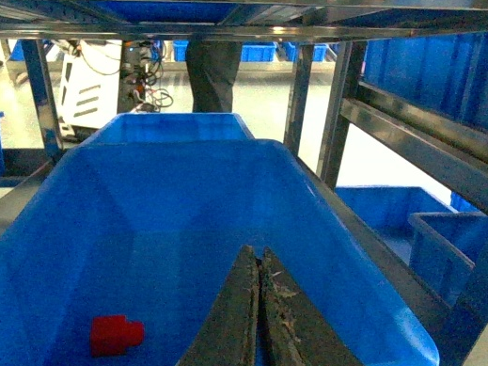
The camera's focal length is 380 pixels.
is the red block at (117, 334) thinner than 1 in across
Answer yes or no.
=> no
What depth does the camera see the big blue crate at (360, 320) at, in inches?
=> Roughly 12 in from the viewpoint.
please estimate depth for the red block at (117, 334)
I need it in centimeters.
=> It's roughly 41 cm from the lens.
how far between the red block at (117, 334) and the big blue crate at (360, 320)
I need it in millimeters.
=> That's roughly 253 mm.
